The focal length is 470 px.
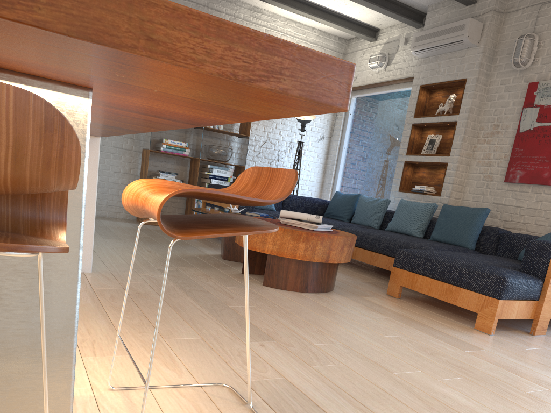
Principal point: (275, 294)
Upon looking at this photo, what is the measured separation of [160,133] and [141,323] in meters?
4.67

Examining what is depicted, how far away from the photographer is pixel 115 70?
712 mm

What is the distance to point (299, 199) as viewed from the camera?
630cm

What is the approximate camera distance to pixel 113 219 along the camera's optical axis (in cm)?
609

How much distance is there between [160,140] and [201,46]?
5860 mm

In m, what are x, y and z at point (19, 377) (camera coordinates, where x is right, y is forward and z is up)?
(-0.55, 1.01, -0.18)

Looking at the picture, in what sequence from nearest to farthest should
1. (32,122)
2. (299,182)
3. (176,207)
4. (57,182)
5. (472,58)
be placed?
(32,122), (57,182), (472,58), (176,207), (299,182)

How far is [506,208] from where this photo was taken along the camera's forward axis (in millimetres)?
4771

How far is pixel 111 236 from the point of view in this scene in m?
4.65

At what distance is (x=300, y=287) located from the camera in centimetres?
341

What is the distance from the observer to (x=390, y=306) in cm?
341

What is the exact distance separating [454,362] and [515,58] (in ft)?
12.1

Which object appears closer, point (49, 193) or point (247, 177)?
point (49, 193)

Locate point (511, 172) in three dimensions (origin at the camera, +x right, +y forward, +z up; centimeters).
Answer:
(236, 469, 121)

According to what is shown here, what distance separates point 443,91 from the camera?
5.50m

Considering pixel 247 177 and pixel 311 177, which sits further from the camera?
pixel 311 177

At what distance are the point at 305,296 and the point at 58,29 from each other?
2826 millimetres

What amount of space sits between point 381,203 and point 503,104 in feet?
5.20

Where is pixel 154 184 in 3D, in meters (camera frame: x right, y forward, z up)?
(-0.35, 1.34, 0.31)

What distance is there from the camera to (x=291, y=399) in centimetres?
165

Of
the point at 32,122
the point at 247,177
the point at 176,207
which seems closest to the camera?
the point at 32,122

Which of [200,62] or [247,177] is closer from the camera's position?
[200,62]

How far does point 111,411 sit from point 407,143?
5312mm
